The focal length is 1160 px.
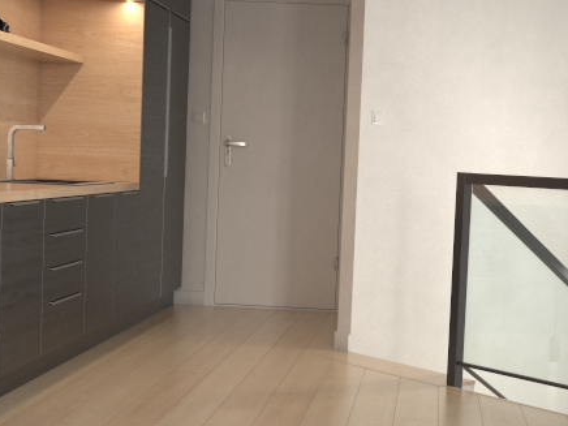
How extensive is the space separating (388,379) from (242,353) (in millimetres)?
929

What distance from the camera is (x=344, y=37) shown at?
25.4ft

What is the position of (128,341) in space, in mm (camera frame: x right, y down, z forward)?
(-836, 698, 6321)

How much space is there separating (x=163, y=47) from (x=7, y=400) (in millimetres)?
2983

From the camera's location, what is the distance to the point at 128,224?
257 inches

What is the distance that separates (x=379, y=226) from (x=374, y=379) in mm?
1117

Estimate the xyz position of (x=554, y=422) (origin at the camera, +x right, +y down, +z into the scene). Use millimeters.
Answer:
(1106, 860, 4645)

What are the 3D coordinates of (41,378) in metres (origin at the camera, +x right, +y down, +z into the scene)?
(-1.08, 0.74, 5.25)

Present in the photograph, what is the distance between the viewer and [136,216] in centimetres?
668

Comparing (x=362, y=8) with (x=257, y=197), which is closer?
(x=362, y=8)

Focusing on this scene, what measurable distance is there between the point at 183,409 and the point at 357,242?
182cm

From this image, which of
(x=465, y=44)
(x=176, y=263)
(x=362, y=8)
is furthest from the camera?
(x=176, y=263)

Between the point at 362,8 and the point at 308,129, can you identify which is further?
the point at 308,129

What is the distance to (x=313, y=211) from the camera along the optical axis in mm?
7825

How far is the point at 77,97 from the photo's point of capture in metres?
6.74

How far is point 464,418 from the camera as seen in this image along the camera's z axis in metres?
4.67

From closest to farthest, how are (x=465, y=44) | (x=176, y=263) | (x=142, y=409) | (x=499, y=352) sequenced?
(x=142, y=409)
(x=499, y=352)
(x=465, y=44)
(x=176, y=263)

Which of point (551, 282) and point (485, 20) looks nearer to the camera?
point (551, 282)

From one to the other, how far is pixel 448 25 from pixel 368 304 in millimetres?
1651

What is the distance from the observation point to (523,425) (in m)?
4.58

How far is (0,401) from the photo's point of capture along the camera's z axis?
4.75 meters

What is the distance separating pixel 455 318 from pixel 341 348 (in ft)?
3.52

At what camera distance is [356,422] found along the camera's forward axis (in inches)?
179
